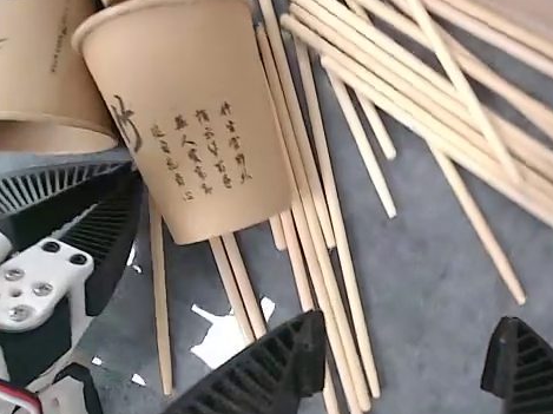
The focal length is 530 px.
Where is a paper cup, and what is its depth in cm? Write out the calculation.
Position in the image: (171, 58)
Opposite edges: (122, 135), (265, 89)
Size in pixels = √((265 − 122)² + (135 − 89)²) = 150 px
Real size ≈ 6.0 cm
Distance = focal length × real size / size in pixels = 530 × 6.0 / 150 = 21.2 cm
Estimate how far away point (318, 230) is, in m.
0.266
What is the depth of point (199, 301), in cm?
27.7
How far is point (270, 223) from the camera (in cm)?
26.8
